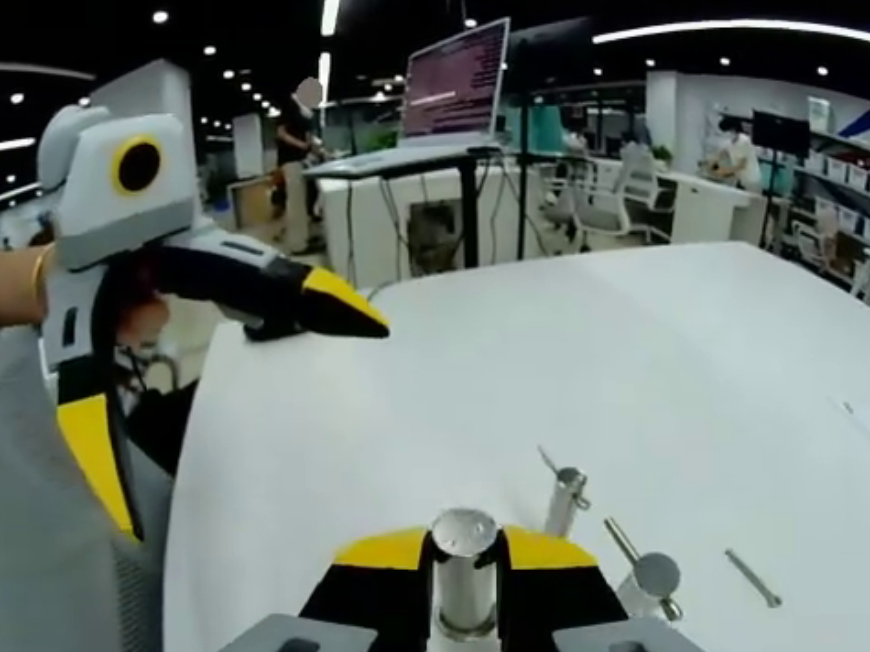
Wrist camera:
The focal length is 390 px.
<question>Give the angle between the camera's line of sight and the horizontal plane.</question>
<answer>Approx. 27 deg</answer>
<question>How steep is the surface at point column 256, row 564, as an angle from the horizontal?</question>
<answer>Approx. 0 deg</answer>
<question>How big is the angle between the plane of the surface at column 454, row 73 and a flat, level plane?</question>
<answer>Approx. 78 deg</answer>
